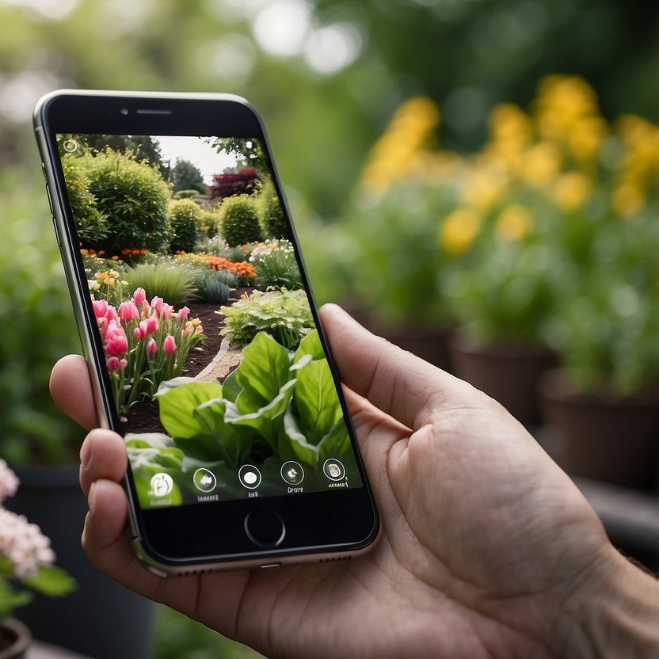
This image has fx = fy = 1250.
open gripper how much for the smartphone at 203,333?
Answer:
66 millimetres
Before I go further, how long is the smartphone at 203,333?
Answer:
141 millimetres
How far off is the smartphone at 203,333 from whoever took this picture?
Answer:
353 millimetres
